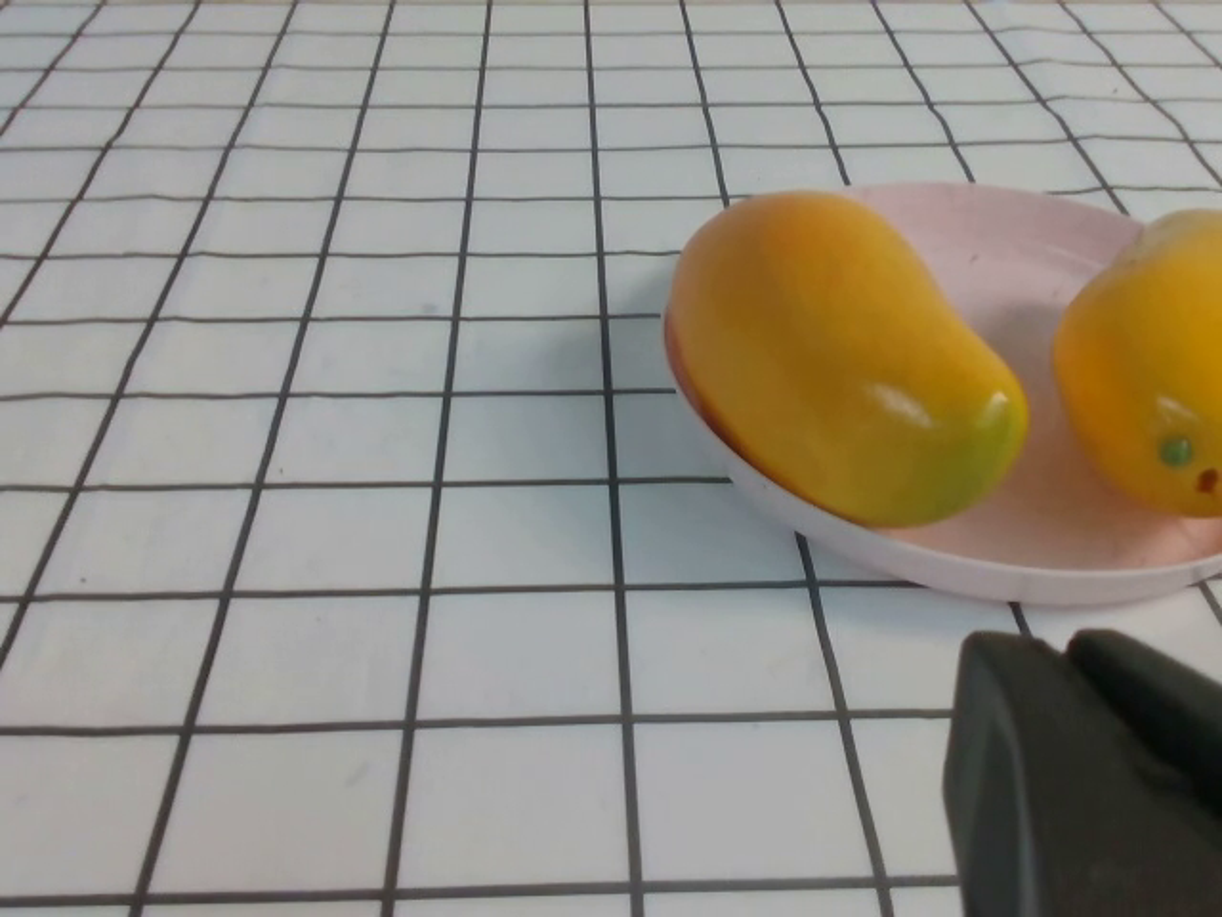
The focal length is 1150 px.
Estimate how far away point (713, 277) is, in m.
0.30
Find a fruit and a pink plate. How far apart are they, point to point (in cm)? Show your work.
Fruit: at (821, 348), depth ≈ 26.7 cm
Pink plate: at (1054, 539), depth ≈ 29.6 cm
Gap in the image plane ≈ 7.9 cm
Depth gap = 29.6 − 26.7 = 2.9 cm
Total distance = √(gap in the image plane² + depth gap²) = √(7.9² + 2.9²) = 8.4 cm
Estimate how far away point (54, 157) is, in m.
0.46
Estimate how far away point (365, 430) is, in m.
0.33
